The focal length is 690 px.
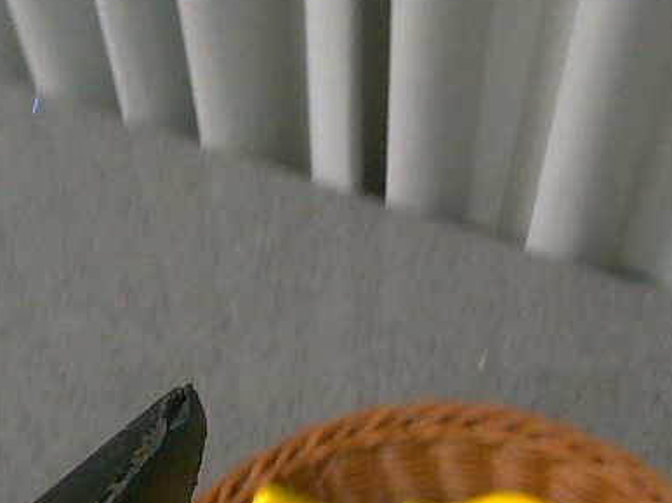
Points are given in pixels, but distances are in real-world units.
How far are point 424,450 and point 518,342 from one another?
0.142 meters

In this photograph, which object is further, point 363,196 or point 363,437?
point 363,196

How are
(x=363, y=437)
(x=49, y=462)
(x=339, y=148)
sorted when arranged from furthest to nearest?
(x=339, y=148)
(x=49, y=462)
(x=363, y=437)

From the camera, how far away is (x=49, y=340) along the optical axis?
1.417 ft

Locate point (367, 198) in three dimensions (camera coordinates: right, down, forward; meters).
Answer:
(0.025, -0.042, 0.545)

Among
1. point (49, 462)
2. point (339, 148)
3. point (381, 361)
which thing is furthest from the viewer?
point (339, 148)

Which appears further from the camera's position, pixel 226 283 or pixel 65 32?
pixel 65 32

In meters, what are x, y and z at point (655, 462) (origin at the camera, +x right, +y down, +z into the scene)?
(0.170, 0.113, 0.353)

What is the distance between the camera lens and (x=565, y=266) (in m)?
0.485

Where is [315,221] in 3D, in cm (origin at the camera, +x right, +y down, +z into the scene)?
(-1.5, -2.3, 52.3)

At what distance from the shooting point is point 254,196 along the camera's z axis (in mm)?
546

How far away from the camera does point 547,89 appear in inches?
17.39

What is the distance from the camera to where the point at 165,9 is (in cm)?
56.4

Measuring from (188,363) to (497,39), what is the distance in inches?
11.14

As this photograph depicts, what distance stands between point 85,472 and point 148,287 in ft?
1.298

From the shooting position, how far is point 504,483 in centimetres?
30.4

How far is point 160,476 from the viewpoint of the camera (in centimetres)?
8.9

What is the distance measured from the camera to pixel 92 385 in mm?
404

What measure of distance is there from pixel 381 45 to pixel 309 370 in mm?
225

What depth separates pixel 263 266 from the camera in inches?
19.02

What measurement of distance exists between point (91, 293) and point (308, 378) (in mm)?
159

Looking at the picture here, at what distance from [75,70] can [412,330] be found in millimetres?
417

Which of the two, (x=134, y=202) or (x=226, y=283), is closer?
(x=226, y=283)
